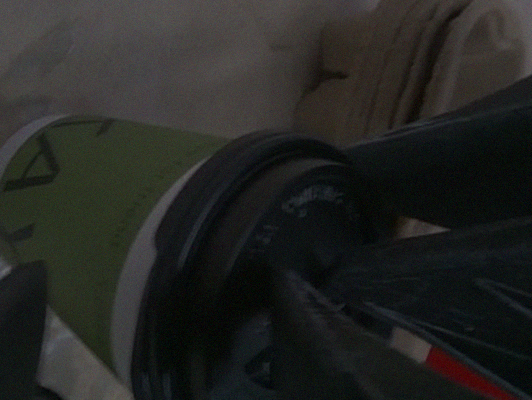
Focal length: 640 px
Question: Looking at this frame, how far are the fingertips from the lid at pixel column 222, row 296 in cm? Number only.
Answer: 2.0

